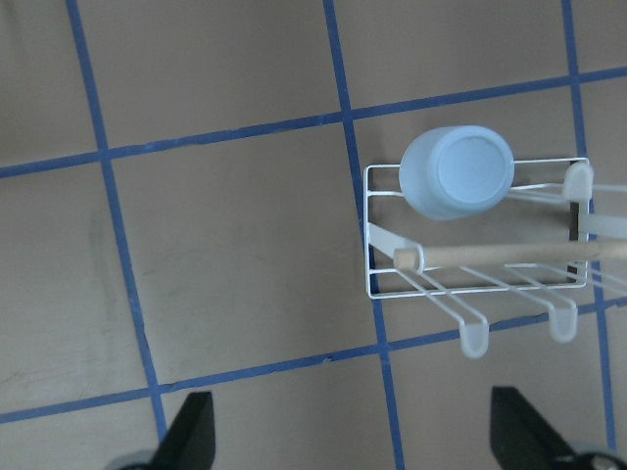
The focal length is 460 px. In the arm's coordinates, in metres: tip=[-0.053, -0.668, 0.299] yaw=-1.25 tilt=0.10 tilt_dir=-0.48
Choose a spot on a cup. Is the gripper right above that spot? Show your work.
Cup: at (456, 173)
Spot straight below the gripper: (307, 280)
Error right in the picture ≈ 0.092 m
Error up in the picture ≈ 0.090 m
Picture right, in the arm's axes = (cos(yaw), sin(yaw)) = (cos(-1.25), sin(-1.25)) = (0.315, -0.949)
Picture up, in the arm's axes = (-sin(yaw), cos(yaw)) = (0.949, 0.315)
Move = error right · picture right + error up · picture up = 0.092 · (0.315, -0.949) + 0.090 · (0.949, 0.315) = (0.114, -0.059) m
Target = tip + move = (-0.053, -0.668) + (0.114, -0.059) = (0.061, -0.727) m
Distance to move = √(0.114² + (-0.059)²) = 0.128 m
Lined up (within 0.02 m)? 0.128 ≥ 0.02, so no
